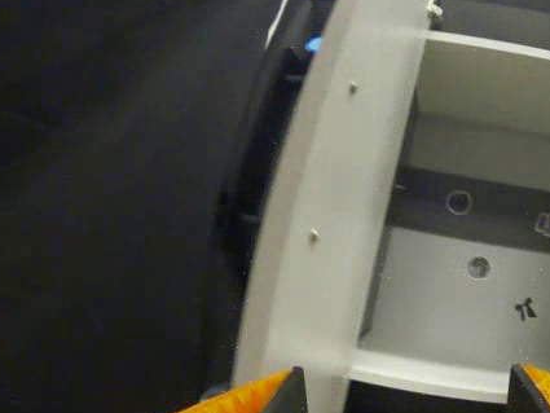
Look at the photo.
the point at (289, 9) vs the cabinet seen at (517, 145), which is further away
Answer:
The point at (289, 9)
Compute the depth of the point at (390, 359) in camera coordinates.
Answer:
477mm
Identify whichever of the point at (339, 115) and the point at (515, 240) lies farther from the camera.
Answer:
The point at (515, 240)
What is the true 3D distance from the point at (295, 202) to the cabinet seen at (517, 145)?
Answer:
576mm
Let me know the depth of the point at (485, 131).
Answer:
613mm
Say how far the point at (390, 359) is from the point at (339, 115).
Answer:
399mm
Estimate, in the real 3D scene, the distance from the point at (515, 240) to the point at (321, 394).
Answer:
468mm
